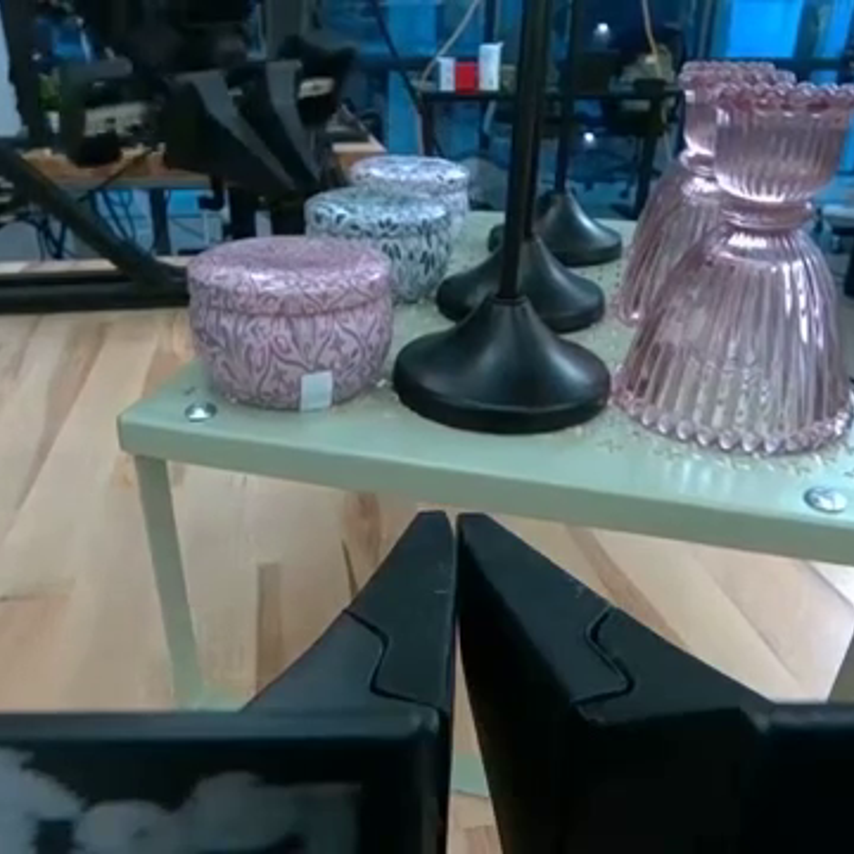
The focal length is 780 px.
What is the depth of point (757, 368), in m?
0.209
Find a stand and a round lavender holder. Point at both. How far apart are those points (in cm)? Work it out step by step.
Stand: pixel (489, 375), depth ≈ 22.4 cm
Round lavender holder: pixel (290, 304), depth ≈ 21.1 cm
Difference in the image plane ≈ 5.9 cm
Depth difference = 22.4 − 21.1 = 1.3 cm
Distance = √(difference in the image plane² + depth difference²) = √(5.9² + 1.3²) = 6.0 cm
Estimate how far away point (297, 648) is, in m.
0.335
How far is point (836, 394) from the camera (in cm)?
21.4
